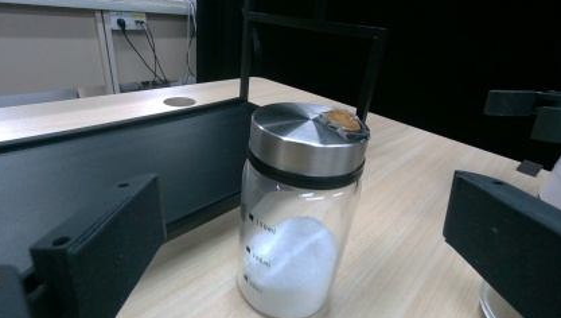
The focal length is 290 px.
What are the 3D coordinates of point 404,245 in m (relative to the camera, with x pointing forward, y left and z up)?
(0.224, -0.095, -0.067)

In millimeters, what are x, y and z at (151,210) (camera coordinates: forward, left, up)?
(82, 36, -15)

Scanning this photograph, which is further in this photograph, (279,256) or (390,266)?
(390,266)

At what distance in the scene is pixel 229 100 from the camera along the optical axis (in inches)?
17.46

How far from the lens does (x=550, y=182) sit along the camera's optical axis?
140mm

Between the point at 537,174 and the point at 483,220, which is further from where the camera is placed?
the point at 537,174

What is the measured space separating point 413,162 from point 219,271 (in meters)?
0.276

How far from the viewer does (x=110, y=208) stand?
67 millimetres

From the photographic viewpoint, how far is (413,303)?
0.179 m

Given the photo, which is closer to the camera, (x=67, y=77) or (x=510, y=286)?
(x=510, y=286)

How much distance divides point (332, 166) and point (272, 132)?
28 millimetres

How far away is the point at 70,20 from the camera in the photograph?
1.272m

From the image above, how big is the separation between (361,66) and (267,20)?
2.168 ft

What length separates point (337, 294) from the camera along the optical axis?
180 mm

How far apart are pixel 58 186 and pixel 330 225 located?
0.223 metres

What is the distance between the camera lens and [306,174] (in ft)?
0.387

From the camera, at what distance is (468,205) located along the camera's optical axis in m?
0.083
